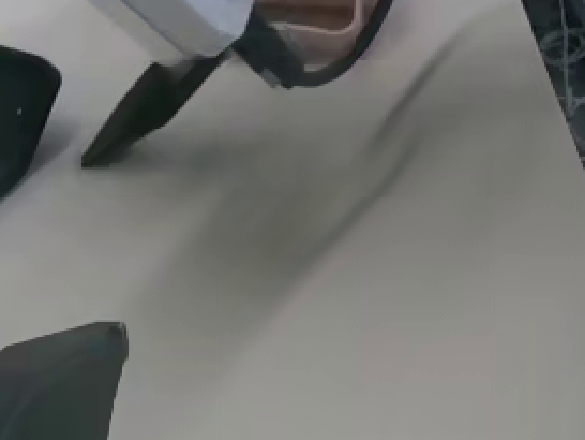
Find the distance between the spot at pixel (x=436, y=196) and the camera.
14.0 in.
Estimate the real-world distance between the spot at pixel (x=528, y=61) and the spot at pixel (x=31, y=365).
15.2 in.
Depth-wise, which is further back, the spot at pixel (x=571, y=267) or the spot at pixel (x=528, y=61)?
The spot at pixel (x=528, y=61).
